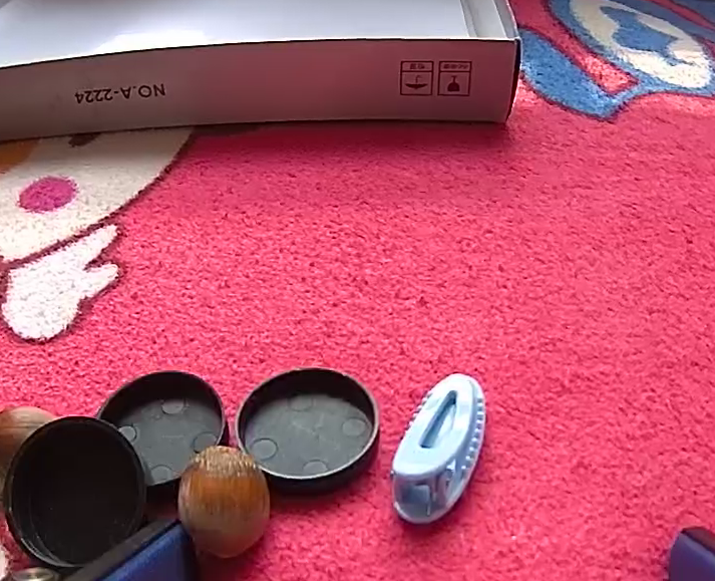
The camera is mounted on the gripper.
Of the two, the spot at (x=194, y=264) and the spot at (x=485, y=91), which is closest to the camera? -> The spot at (x=194, y=264).
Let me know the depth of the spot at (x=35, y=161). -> Approx. 277mm.
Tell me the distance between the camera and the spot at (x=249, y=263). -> Approx. 225mm.
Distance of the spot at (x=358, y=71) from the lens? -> Approx. 269mm.
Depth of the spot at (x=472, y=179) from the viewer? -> Approx. 254mm.
